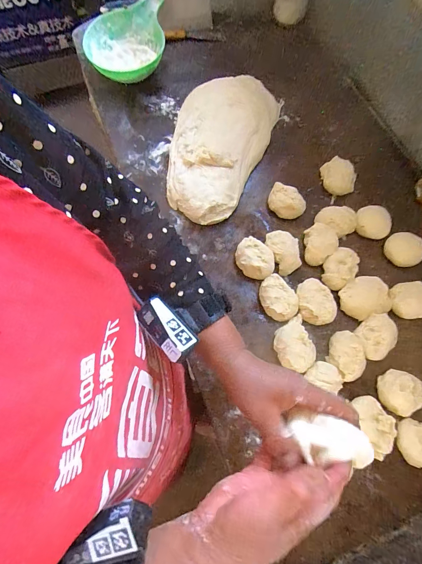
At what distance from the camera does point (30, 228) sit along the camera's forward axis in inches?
7.86

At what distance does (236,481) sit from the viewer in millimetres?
285

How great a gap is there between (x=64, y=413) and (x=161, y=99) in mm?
825

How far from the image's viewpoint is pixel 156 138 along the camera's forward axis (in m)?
0.76

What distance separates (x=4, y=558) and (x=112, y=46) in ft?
3.34

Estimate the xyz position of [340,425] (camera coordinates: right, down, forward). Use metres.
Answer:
(0.130, 0.143, 0.306)

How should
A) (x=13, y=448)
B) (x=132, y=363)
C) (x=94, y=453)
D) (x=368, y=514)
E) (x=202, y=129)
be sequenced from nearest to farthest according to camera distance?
(x=13, y=448) → (x=94, y=453) → (x=132, y=363) → (x=368, y=514) → (x=202, y=129)

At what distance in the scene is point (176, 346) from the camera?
0.973 ft

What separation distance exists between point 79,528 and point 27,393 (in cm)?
12.0

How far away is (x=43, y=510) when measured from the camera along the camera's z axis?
19.5cm

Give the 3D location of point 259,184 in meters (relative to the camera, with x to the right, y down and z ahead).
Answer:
(0.113, -0.228, 0.718)

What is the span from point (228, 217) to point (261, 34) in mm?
546

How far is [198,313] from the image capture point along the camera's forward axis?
33.5 cm

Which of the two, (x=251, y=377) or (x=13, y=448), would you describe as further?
(x=251, y=377)

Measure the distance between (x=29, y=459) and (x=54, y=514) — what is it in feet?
0.17

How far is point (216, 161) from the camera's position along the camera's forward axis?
666 mm

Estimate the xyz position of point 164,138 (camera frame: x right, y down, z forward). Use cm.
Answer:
(-11.5, -35.5, 75.6)

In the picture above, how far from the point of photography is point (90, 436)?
228mm

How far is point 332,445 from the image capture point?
295 millimetres

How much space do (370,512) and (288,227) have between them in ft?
1.77

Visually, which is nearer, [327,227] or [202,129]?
[327,227]

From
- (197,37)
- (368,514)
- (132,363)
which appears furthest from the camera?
(197,37)

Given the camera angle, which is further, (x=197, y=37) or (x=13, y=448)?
(x=197, y=37)
